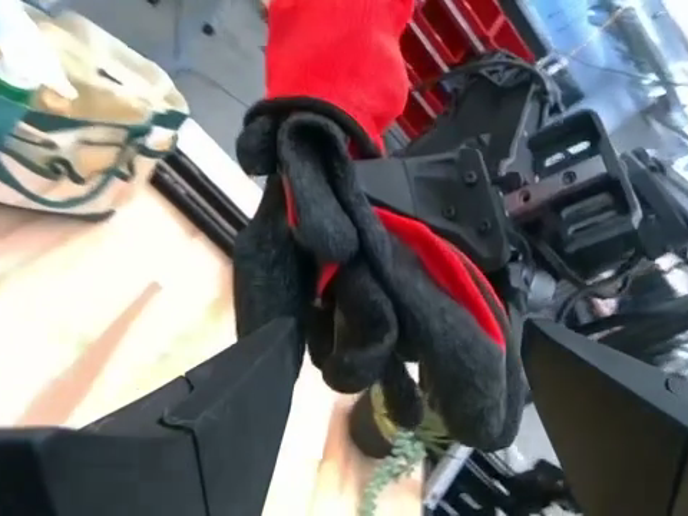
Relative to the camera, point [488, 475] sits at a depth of 79.4 cm.
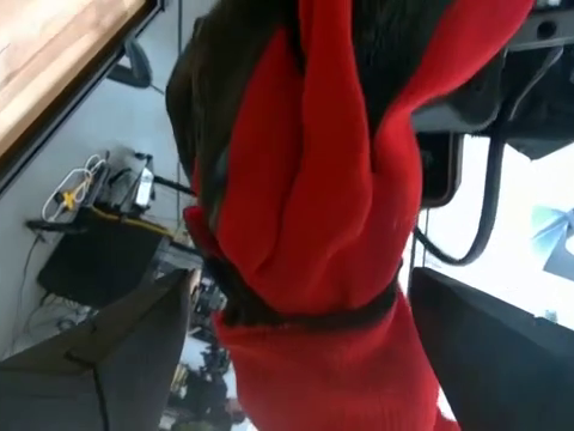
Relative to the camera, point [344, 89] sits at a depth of 7.8 cm.
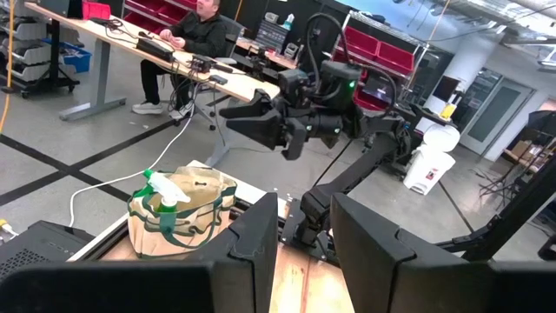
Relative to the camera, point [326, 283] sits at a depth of 66.1 cm.
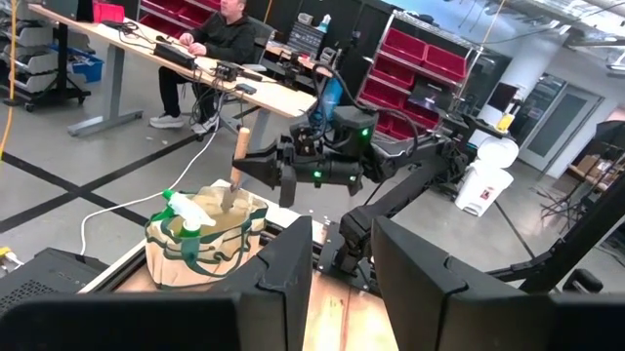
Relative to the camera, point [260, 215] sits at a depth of 59.4 cm.
